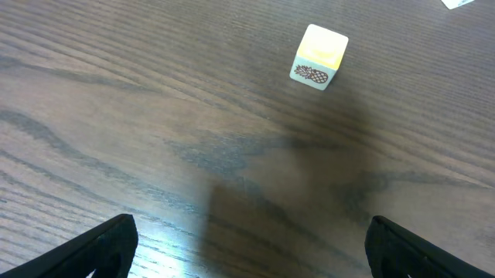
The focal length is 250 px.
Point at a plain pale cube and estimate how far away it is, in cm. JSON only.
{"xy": [323, 43], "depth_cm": 17.1}
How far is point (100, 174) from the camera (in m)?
0.17
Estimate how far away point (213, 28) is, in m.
0.21
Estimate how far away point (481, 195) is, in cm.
17.5
